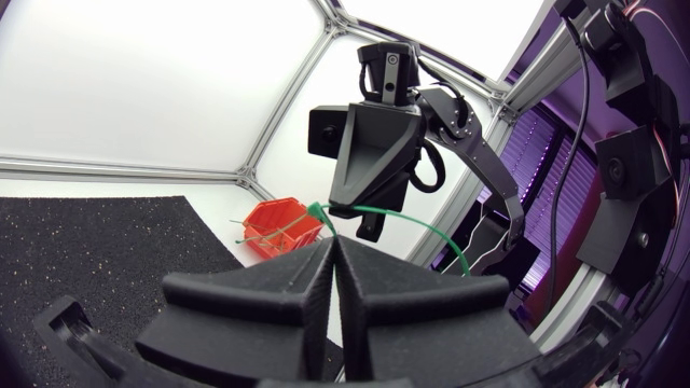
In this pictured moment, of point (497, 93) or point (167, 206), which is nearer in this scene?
point (167, 206)

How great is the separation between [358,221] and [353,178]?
720 millimetres

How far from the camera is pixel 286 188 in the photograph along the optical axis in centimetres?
93.0

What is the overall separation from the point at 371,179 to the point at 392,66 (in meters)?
0.09

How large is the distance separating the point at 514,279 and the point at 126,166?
2.32 meters

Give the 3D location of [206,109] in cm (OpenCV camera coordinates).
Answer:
(-39.6, -20.4, 66.1)

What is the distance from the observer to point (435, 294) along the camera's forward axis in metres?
0.04

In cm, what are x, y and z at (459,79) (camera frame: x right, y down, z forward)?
(42.0, -32.5, 70.1)

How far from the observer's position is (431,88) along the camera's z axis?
0.751 ft

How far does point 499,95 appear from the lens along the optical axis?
2.063ft

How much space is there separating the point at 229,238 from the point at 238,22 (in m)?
0.61

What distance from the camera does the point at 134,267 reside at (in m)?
0.30

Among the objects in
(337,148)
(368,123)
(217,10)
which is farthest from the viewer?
(217,10)

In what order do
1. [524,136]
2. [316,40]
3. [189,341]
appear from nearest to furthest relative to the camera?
[189,341] → [316,40] → [524,136]

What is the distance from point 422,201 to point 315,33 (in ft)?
2.43

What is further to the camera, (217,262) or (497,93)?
(497,93)

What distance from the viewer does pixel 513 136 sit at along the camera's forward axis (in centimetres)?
211.9

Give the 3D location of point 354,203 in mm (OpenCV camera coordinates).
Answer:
(9, 13, 112)

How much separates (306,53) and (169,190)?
70.7cm

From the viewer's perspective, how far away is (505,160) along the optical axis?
216.0cm

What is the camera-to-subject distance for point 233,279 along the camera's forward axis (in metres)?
0.04

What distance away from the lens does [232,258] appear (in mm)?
514

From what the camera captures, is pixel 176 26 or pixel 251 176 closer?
pixel 176 26
